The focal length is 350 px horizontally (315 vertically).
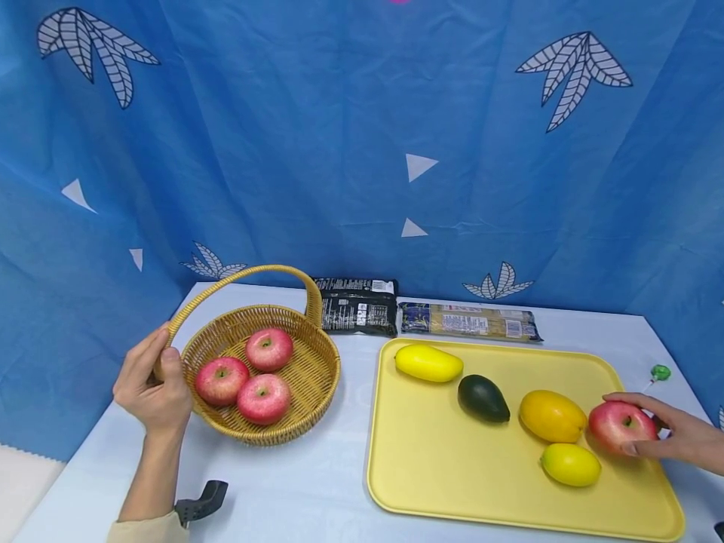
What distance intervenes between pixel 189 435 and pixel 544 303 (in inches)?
28.79

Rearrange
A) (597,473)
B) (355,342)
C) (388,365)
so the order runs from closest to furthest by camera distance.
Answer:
(597,473), (388,365), (355,342)

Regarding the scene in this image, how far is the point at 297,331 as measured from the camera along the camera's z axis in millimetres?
674

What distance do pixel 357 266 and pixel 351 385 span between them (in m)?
0.28

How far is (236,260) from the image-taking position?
757 millimetres

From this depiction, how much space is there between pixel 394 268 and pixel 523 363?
32.8cm

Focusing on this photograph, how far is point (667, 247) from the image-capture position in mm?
605

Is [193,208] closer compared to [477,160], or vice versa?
[477,160]

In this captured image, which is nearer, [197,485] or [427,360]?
[197,485]

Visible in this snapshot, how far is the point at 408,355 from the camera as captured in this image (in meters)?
0.61

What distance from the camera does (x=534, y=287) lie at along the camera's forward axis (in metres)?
0.73

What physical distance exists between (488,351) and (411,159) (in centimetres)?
39.3

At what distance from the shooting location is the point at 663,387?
598mm

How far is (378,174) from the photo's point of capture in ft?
1.85

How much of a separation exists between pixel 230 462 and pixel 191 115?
0.57 metres

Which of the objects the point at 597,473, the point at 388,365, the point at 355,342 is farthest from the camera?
the point at 355,342

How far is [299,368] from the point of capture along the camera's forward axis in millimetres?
635

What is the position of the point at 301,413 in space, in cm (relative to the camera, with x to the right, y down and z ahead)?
(-9.7, 25.6, 56.6)

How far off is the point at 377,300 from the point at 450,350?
0.19 m

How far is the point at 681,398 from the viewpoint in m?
0.59

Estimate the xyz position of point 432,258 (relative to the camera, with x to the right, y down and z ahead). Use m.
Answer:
(0.144, -0.029, 0.705)

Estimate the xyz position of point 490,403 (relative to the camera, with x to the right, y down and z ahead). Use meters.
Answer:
(0.204, 0.233, 0.545)

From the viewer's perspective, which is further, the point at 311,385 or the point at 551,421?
the point at 311,385
